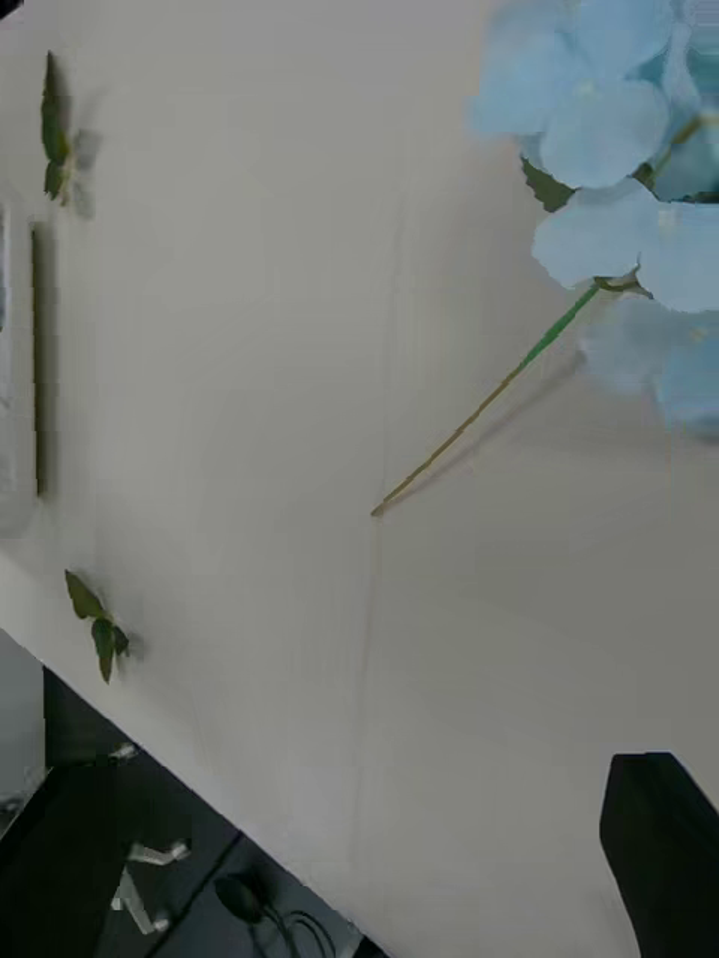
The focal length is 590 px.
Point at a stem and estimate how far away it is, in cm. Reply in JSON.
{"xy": [592, 291], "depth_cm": 25.5}
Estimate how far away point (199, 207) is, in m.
0.436
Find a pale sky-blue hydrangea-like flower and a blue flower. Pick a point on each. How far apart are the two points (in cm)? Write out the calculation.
Pale sky-blue hydrangea-like flower: pixel (674, 255), depth ~ 16.3 cm
Blue flower: pixel (577, 78), depth ~ 17.6 cm
Difference in the image plane ~ 6.3 cm
Depth difference = 17.6 - 16.3 = 1.3 cm
Straight-line distance = sqrt(difference in the image plane**2 + depth difference**2) = sqrt(6.3**2 + 1.3**2) = 6.4 cm
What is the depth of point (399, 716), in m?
0.366
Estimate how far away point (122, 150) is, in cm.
49.5
